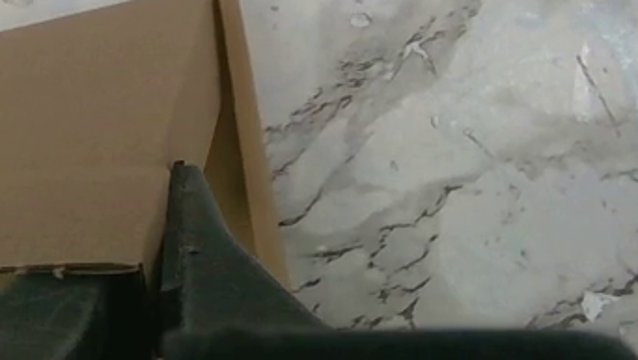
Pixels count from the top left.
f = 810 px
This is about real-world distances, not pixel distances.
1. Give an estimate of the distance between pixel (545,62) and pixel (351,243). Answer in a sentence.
A string stretched from pixel (545,62) to pixel (351,243) would measure 3.2 inches.
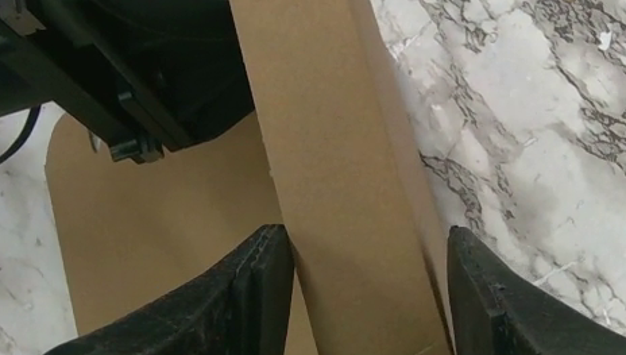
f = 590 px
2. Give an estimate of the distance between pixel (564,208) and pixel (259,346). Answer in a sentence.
A string stretched from pixel (564,208) to pixel (259,346) would measure 7.1 inches.
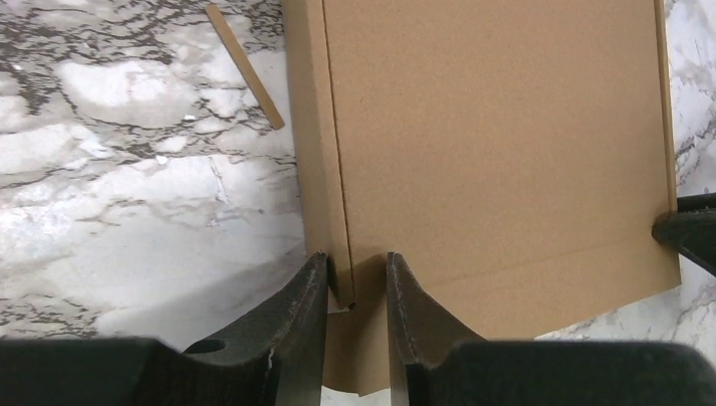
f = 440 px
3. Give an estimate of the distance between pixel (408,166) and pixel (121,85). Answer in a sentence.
A string stretched from pixel (408,166) to pixel (121,85) would measure 3.9 inches.
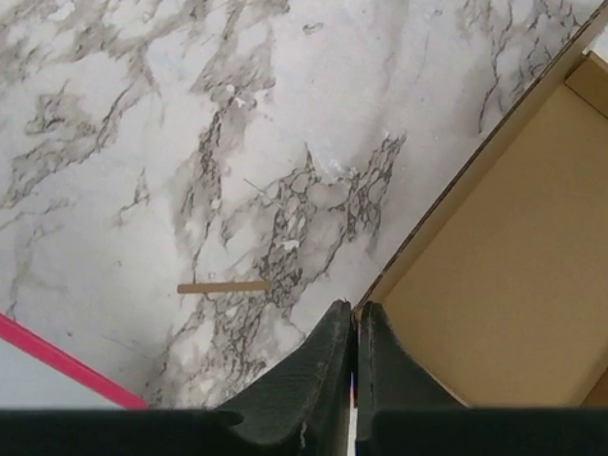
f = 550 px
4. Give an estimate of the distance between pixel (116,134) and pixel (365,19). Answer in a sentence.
A string stretched from pixel (116,134) to pixel (365,19) would measure 6.2 inches.
